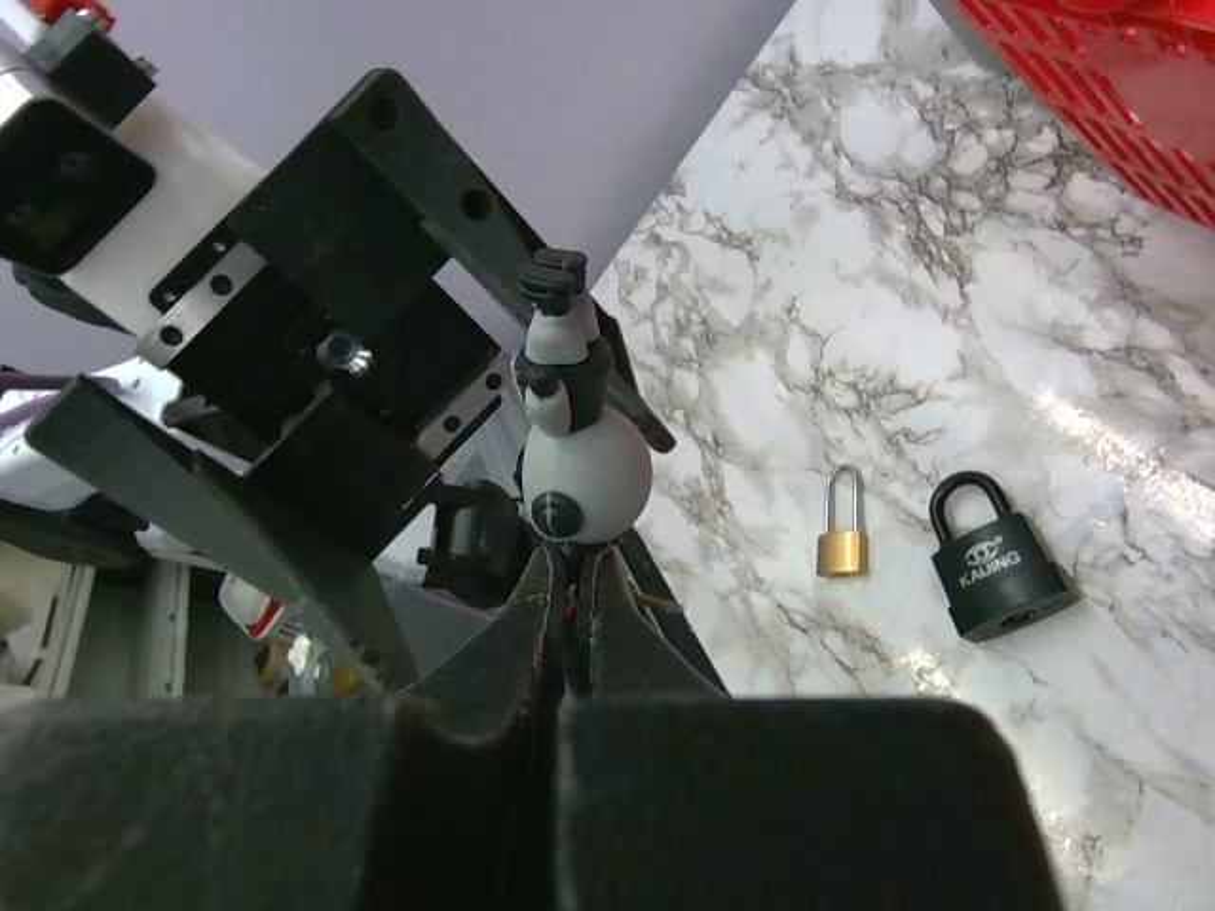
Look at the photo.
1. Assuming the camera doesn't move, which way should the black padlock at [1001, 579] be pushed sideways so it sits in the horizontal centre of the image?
left
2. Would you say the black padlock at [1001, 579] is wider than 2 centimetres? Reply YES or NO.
YES
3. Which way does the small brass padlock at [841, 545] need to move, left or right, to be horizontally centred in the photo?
left
